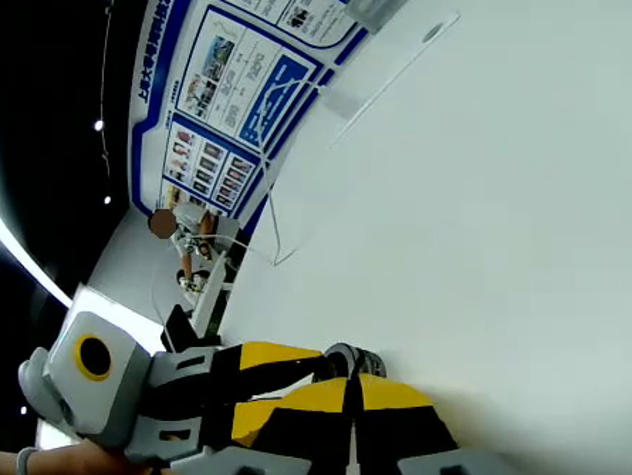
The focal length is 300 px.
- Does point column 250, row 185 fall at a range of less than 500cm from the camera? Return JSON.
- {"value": true}
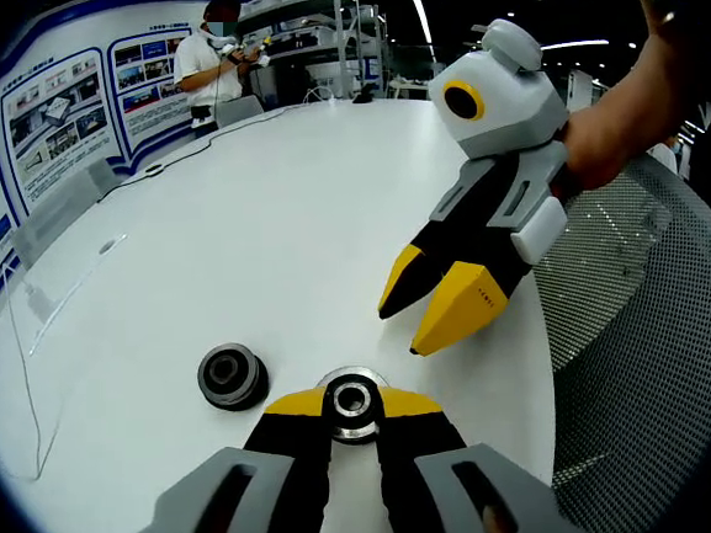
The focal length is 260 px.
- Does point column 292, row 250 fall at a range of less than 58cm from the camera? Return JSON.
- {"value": true}
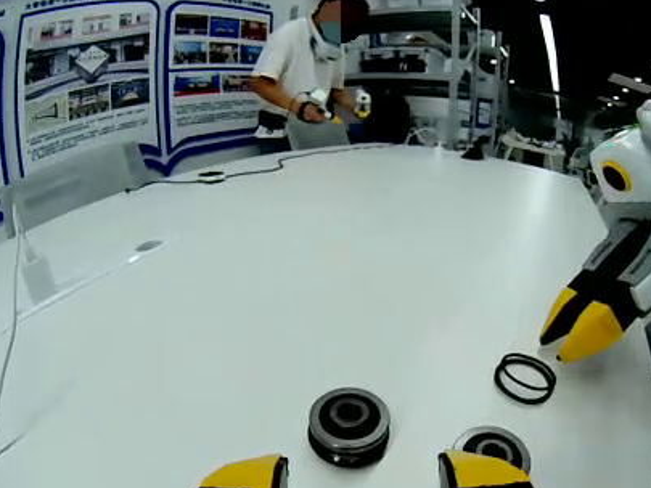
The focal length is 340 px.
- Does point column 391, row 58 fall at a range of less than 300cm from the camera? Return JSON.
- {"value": true}
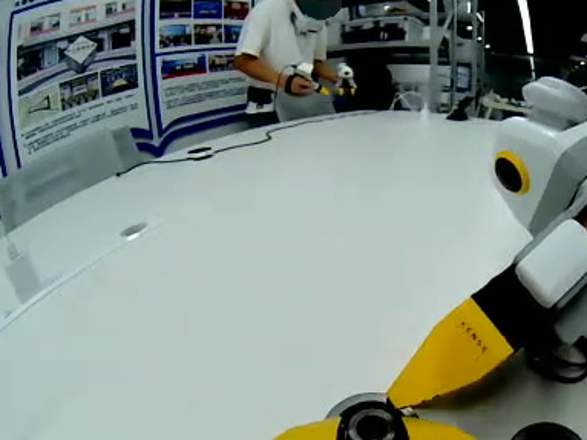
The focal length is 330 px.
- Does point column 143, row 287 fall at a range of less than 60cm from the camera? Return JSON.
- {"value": true}
